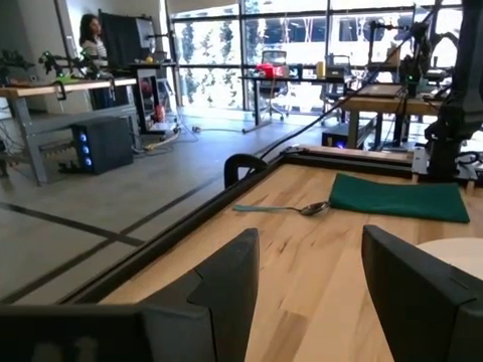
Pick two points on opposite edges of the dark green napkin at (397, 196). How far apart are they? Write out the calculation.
Physical span ≈ 22.8 cm
Edges: (332, 190), (463, 203)
Span in the image = √((463 − 332)² + (203 − 190)²) = 132 px
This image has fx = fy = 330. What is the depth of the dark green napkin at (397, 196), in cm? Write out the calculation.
Distance from the camera = focal length × physical span ÷ span in the image = 330 × 22.8 ÷ 132 = 57.0 cm
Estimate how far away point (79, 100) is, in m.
3.493
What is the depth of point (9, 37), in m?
4.106
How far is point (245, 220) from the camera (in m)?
0.542
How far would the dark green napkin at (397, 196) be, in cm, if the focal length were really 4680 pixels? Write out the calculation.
Distance from the camera = focal length × physical span ÷ span in the image = 4680 × 22.8 ÷ 132 = 808.4 cm
